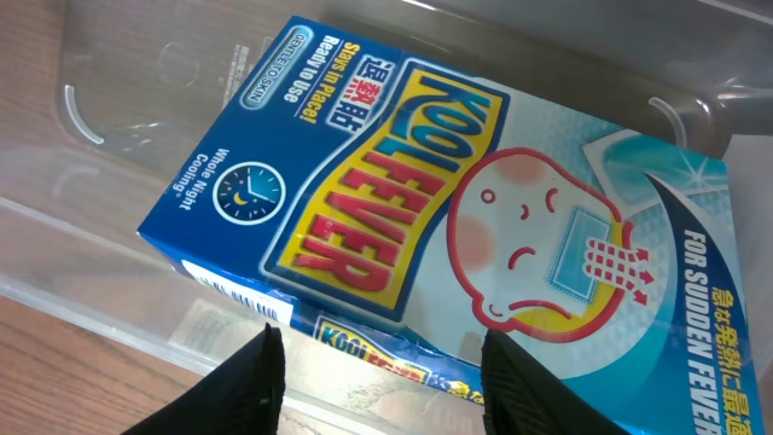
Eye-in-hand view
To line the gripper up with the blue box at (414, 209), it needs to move 0.010 m right.
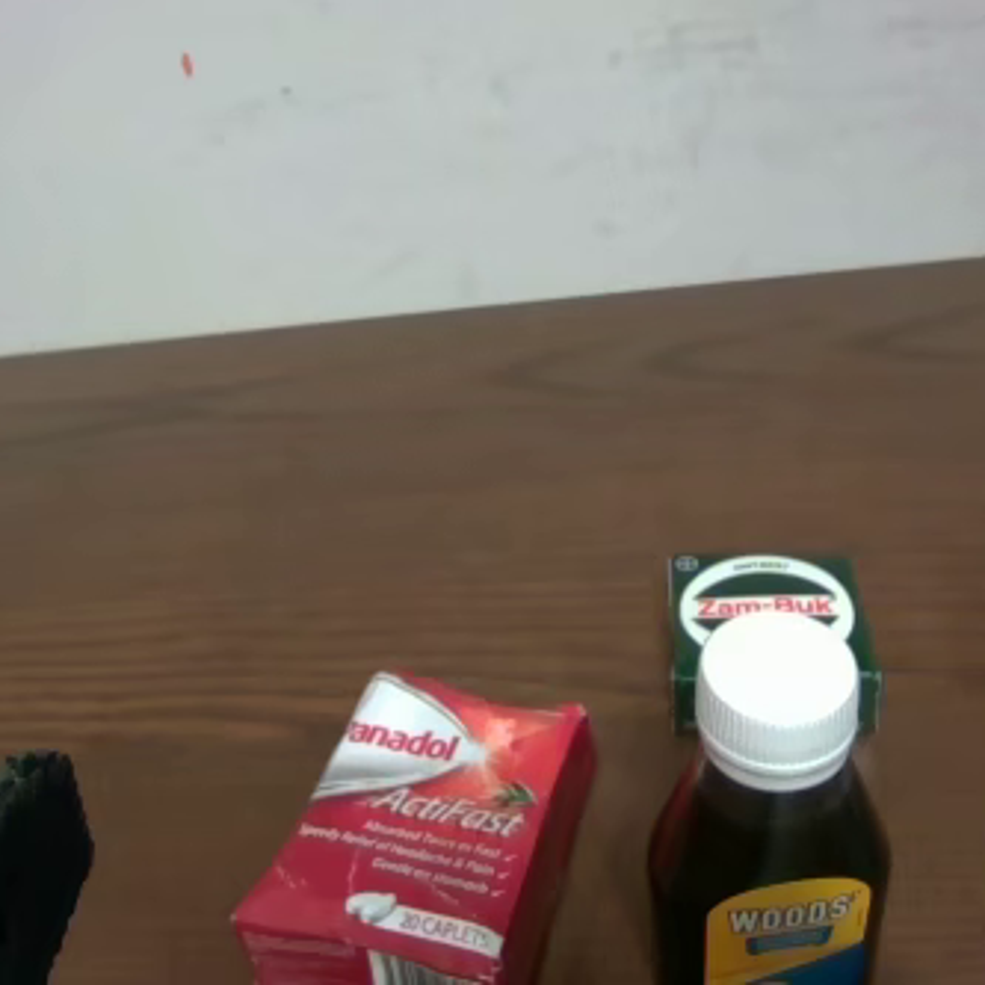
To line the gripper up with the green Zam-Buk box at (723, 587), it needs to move 0.071 m right.
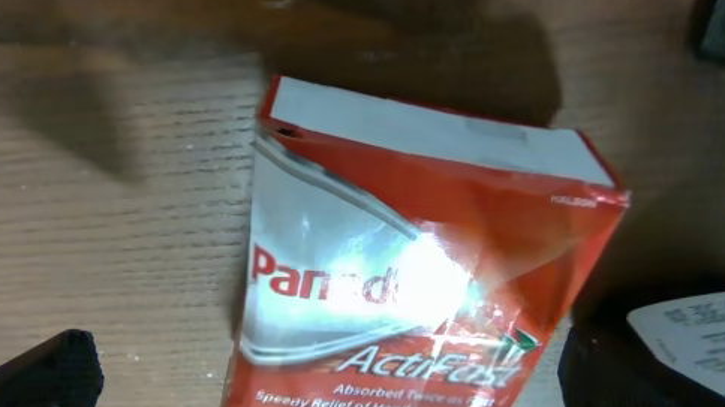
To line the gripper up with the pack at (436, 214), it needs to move 0.022 m right.
